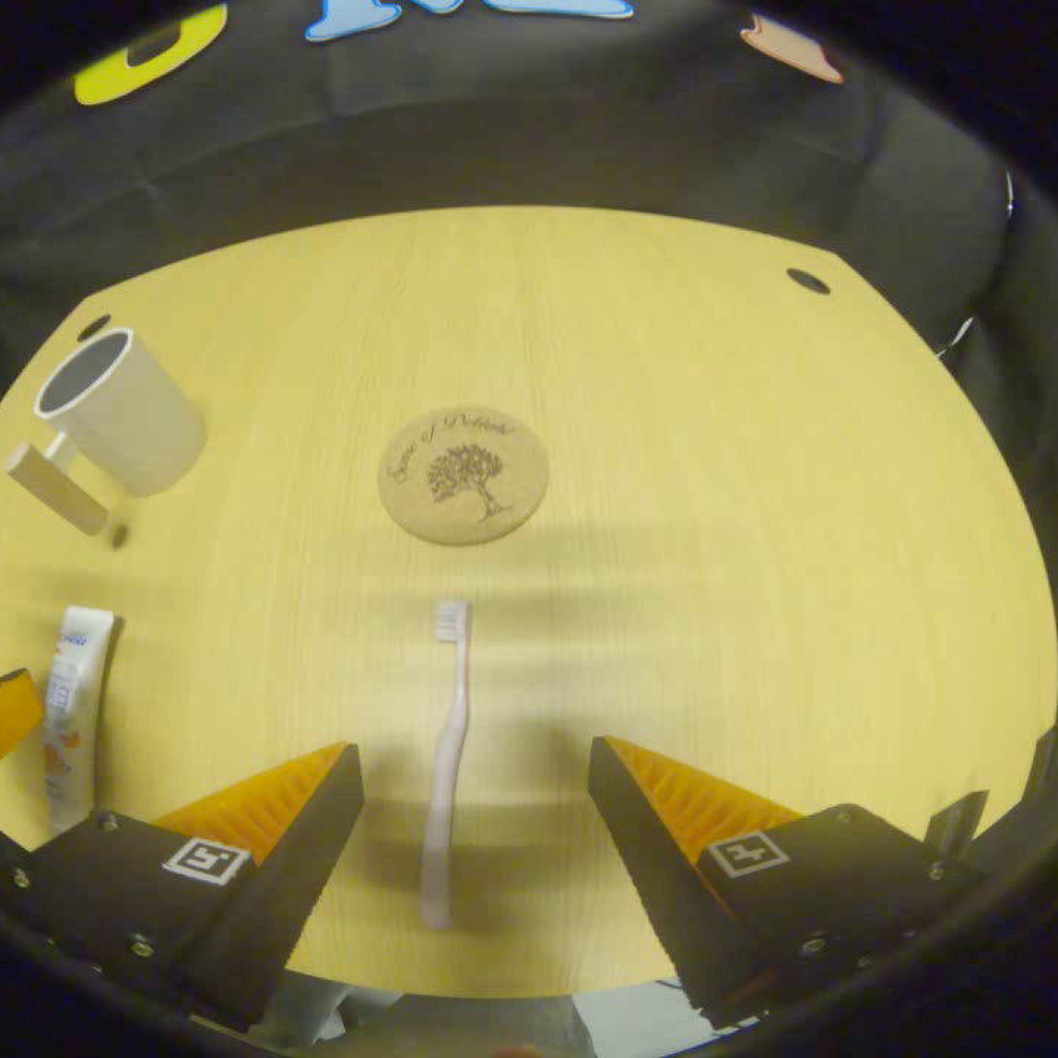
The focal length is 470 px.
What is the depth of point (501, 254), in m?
0.39
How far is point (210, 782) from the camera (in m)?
0.19
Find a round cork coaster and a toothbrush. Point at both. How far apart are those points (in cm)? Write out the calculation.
Round cork coaster: at (466, 460), depth ≈ 26.3 cm
Toothbrush: at (453, 612), depth ≈ 22.8 cm
Offset across the image ≈ 9.1 cm
Depth offset = 26.3 − 22.8 = 3.5 cm
Distance = √(offset across the image² + depth offset²) = √(9.1² + 3.5²) = 9.7 cm
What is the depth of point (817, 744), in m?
0.18
